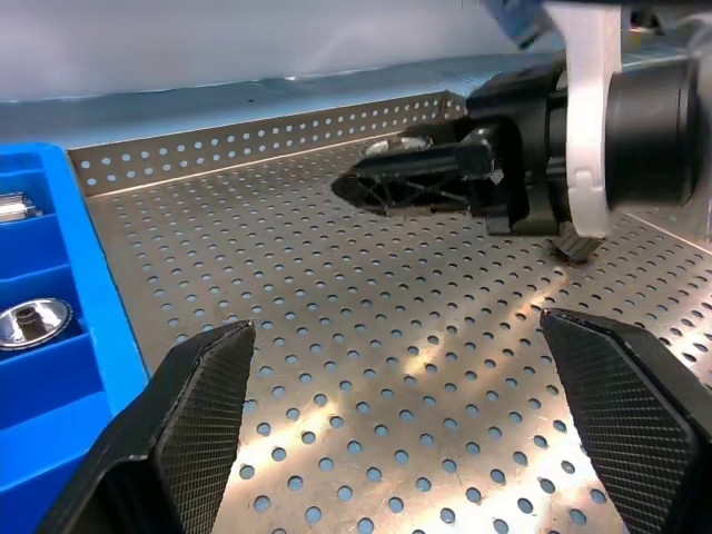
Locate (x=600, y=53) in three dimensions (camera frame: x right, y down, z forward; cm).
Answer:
(7.2, -6.4, 12.9)

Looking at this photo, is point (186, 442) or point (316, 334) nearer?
point (186, 442)

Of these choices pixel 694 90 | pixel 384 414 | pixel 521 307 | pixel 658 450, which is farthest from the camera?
pixel 521 307

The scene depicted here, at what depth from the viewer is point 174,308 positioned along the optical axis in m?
0.294

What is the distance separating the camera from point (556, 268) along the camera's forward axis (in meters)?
0.361

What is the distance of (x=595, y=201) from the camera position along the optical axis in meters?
0.144

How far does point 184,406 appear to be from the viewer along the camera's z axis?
68 millimetres

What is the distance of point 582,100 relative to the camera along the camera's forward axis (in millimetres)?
135

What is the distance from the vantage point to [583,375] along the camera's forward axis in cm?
8.8

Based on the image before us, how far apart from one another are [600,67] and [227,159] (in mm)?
375

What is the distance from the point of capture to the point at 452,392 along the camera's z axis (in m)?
0.260

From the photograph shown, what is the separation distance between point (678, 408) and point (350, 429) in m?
0.191

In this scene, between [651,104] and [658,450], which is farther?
[651,104]

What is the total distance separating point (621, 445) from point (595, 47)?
113 mm

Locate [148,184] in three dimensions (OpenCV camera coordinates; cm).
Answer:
(-19.7, -8.1, 41.4)

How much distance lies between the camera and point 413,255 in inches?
14.15

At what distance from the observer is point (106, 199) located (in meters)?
0.388

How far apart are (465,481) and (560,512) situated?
0.046m

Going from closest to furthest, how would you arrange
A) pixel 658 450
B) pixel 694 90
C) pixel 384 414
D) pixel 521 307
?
pixel 658 450
pixel 694 90
pixel 384 414
pixel 521 307

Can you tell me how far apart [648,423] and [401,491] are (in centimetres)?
16.7

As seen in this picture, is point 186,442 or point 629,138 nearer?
point 186,442

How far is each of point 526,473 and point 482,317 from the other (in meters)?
0.111

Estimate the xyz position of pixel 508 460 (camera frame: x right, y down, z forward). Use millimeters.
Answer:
(80, 100, 230)
